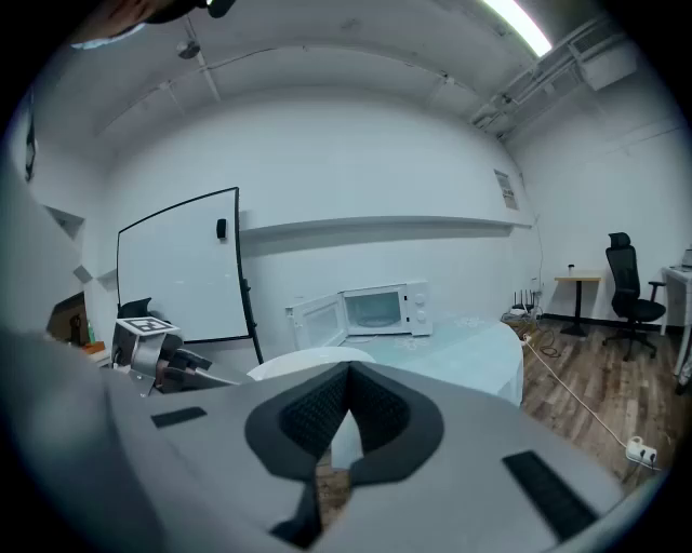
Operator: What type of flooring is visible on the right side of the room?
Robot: The floor has a brown, wood-plank appearance.
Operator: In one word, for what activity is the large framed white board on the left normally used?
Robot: Writing
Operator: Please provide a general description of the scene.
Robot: The photo shows a white-walled room seen through a wide-angle lens, with a gripper in the foreground. A white microwave with its door open rests on a table with a pale covering, and a whiteboard stands to the left. On the right, a black office chair and a small table stand on a wood-look floor, with a white power strip in front of them.
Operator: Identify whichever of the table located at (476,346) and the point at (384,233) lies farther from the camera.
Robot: The point at (384,233).
